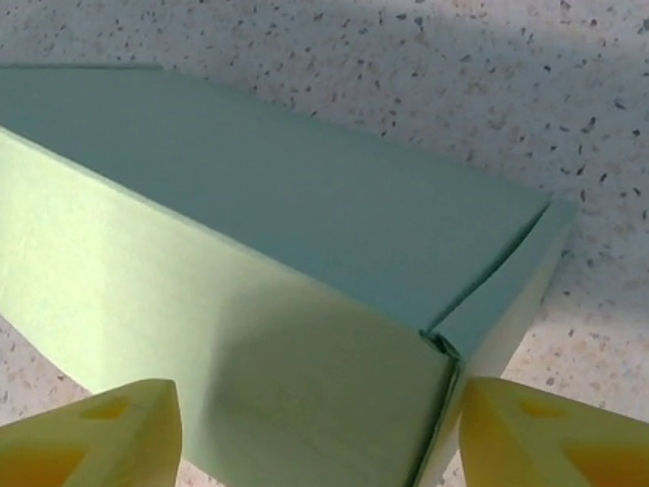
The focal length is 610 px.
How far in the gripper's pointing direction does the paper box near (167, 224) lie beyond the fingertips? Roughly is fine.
2 cm
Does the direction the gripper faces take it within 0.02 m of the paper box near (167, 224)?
No
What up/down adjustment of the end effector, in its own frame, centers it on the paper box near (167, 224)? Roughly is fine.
Up 2 cm
